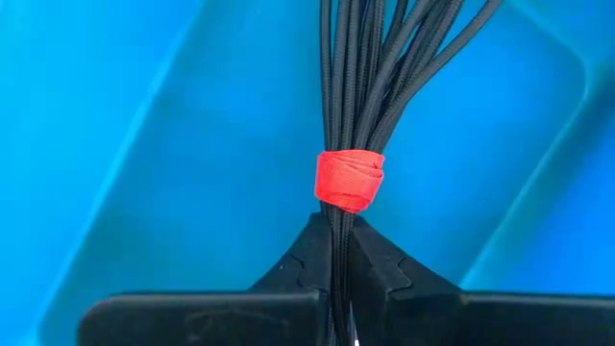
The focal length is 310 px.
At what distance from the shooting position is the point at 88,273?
12.8cm

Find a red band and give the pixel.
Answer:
(349,180)

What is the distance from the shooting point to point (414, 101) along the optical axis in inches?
5.21

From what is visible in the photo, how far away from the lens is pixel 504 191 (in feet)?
0.480

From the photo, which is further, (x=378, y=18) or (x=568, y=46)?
(x=568, y=46)

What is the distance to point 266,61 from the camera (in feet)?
0.398

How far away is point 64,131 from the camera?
0.117m

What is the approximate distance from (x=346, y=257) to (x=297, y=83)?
0.234 ft

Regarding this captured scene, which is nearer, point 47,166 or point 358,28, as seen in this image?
point 358,28

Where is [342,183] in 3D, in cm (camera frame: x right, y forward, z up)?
(1.0, 9.2, -0.2)

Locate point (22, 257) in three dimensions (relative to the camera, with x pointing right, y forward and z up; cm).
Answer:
(-11.5, 12.4, -3.3)

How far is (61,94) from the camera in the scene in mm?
115

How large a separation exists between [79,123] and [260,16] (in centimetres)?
8.0

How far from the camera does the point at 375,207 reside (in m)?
0.139

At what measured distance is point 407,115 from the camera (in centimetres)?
13.3

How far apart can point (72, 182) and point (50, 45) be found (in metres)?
0.050

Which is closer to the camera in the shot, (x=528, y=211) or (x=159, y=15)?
(x=159, y=15)

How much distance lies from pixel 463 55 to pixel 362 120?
70mm
